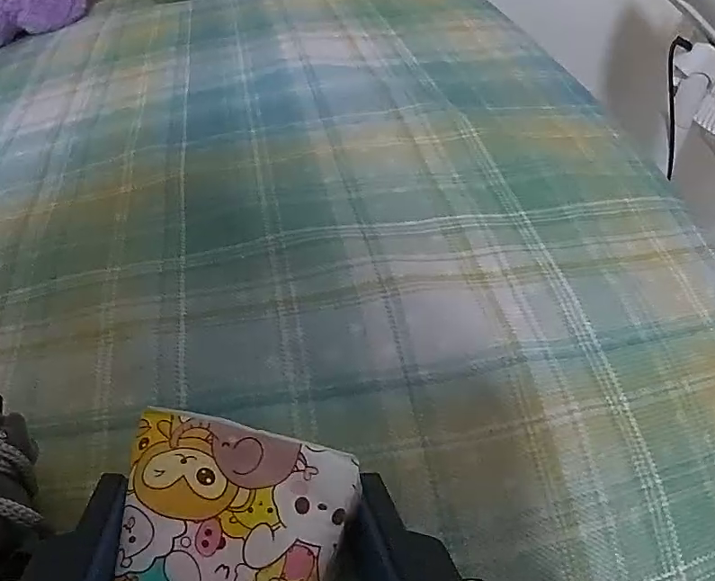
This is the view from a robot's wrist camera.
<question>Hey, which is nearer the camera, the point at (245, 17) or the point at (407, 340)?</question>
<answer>point at (407, 340)</answer>
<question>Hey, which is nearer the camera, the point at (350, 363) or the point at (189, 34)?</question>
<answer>point at (350, 363)</answer>
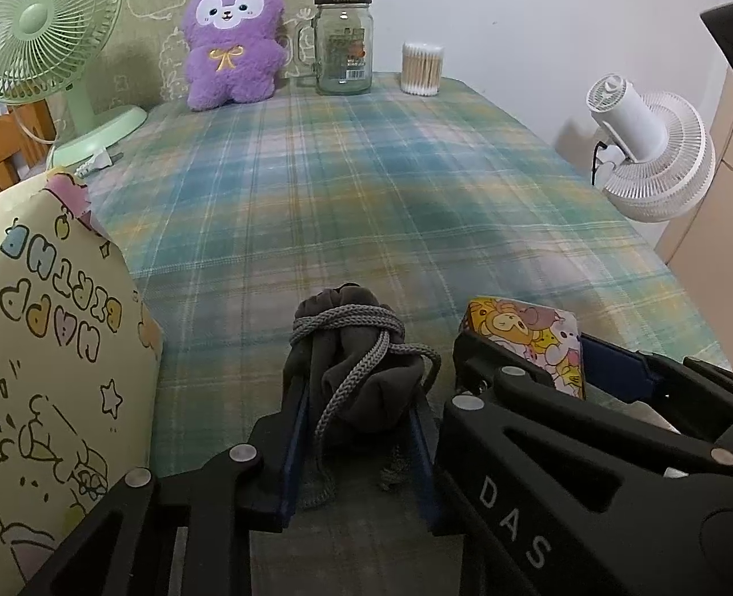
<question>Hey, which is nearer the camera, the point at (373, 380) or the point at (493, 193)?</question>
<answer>point at (373, 380)</answer>
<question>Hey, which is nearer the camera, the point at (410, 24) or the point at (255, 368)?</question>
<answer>point at (255, 368)</answer>
